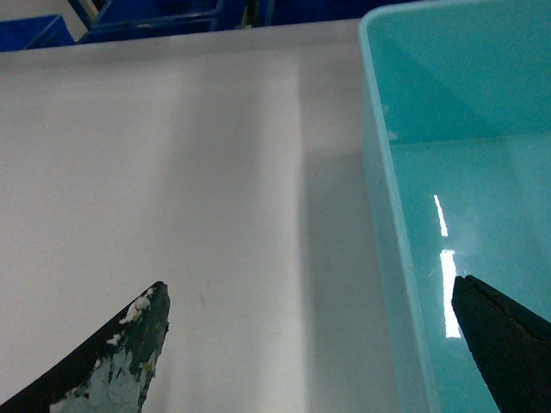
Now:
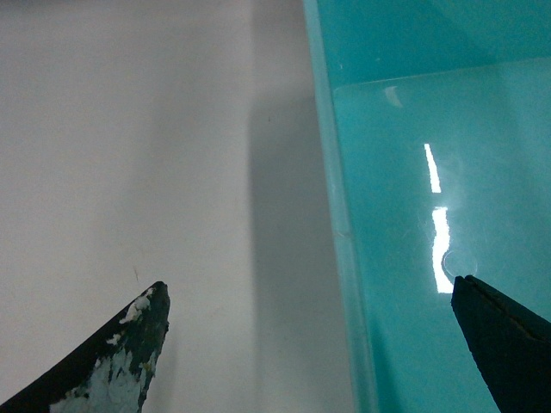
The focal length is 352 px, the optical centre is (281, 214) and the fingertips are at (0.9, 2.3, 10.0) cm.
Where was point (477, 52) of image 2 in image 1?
[485, 126]
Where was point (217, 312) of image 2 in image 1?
[274, 336]
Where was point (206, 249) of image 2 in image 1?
[263, 281]
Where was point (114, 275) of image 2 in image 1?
[184, 301]
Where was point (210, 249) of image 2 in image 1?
[266, 281]
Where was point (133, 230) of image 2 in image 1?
[199, 262]
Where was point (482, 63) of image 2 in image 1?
[490, 135]
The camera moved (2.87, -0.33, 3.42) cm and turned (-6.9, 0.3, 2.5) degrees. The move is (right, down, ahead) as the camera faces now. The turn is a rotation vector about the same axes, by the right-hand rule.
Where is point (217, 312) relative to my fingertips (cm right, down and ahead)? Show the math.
Same point in image 1: (274, 336)
Lens distortion: small
Without the rotation = (274, 336) rotated by (6.9, -0.3, -2.5) degrees = (277, 290)
Disparity in x = 277 - 217 = 60 px
Pixels from centre = 277 - 281 = -4 px
Depth = (focal length * move right - pixels from centre * move ahead) / disparity = (352 * 2.87 - (-4) * 3.42) / 60 = (1010.24 - (-13.68)) / 60 = 1023.92 / 60 = 17.1 cm
Right of the camera = (x - centre x) * depth / focal length = (217 - 281) * 17.1 / 352 = -3.1 cm
Down from the camera = (y - centre y) * depth / focal length = (312 - 214) * 17.1 / 352 = 4.8 cm
Offset = (right, down, depth) - fingertips = (-3.1, 4.8, 17.1) - (0.9, 2.3, 10.0) = (-4.0, 2.5, 7.1) cm
Between the fingers? no
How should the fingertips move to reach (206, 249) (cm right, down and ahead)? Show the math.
Same point in image 1: (263, 281)
Lens distortion: small
Without the rotation = (263, 281) rotated by (6.9, -0.3, -2.5) degrees = (263, 239)
Disparity in x = 263 - 206 = 57 px
Pixels from centre = 263 - 281 = -18 px
Depth = (focal length * move right - pixels from centre * move ahead) / disparity = (352 * 2.87 - (-18) * 3.42) / 57 = (1010.24 - (-61.56)) / 57 = 1071.8 / 57 = 18.8 cm
Right of the camera = (x - centre x) * depth / focal length = (206 - 281) * 18.8 / 352 = -4.0 cm
Down from the camera = (y - centre y) * depth / focal length = (249 - 214) * 18.8 / 352 = 1.9 cm
Offset = (right, down, depth) - fingertips = (-4.0, 1.9, 18.8) - (0.9, 2.3, 10.0) = (-4.9, -0.4, 8.8) cm
Between the fingers? no
